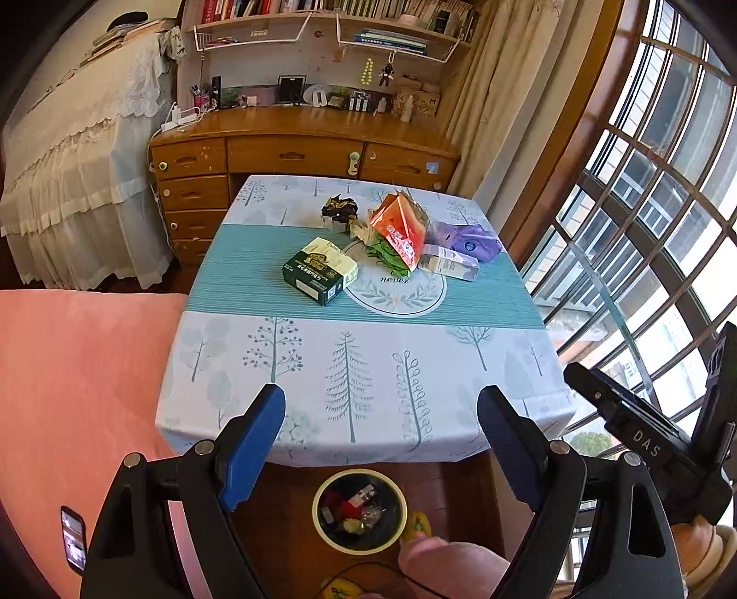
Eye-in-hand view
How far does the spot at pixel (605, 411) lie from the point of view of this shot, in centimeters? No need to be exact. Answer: 13 centimeters
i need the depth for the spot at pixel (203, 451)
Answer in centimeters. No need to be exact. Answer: 7 centimeters
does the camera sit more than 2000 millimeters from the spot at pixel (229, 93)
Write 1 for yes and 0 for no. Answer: 0
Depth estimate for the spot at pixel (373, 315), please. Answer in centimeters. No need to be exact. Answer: 45 centimeters
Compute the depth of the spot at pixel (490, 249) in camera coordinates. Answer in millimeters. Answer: 564 millimeters
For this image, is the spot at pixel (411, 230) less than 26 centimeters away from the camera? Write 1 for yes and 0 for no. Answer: 0
